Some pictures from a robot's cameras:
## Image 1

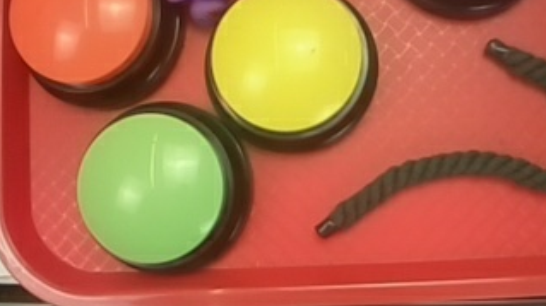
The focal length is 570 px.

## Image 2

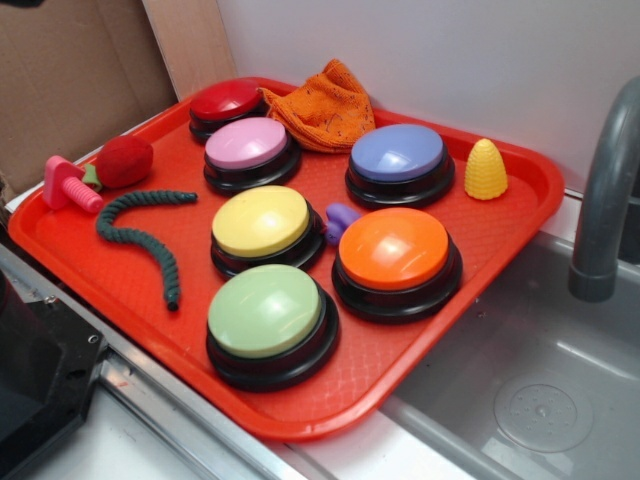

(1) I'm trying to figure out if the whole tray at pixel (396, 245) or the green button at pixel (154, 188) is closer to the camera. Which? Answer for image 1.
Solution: the green button
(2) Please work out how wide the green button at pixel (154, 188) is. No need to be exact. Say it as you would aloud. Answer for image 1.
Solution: seven centimetres
